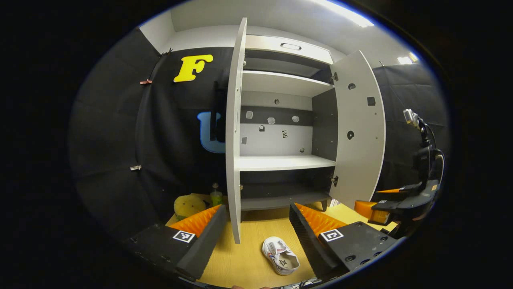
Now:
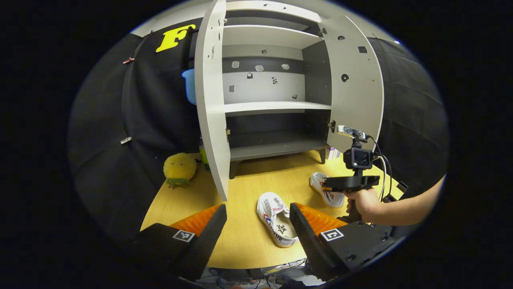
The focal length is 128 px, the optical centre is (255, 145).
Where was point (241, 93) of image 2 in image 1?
[253, 146]
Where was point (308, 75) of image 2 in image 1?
[316, 128]
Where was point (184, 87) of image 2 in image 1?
[198, 130]
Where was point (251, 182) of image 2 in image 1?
[256, 229]
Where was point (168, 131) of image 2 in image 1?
[178, 169]
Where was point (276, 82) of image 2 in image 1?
[286, 136]
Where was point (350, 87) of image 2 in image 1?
[354, 144]
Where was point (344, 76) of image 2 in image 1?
[349, 133]
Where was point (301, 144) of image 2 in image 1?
[305, 197]
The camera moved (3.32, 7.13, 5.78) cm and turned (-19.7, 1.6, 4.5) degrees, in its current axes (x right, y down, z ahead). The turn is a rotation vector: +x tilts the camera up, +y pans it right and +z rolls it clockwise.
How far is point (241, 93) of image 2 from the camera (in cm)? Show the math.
Match in image 1: (253, 146)
Lens distortion: too large to triangulate
Depth ≈ 66.1 cm
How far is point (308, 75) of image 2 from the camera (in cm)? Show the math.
Match in image 1: (316, 128)
Lens distortion: too large to triangulate
Depth ≈ 59.1 cm
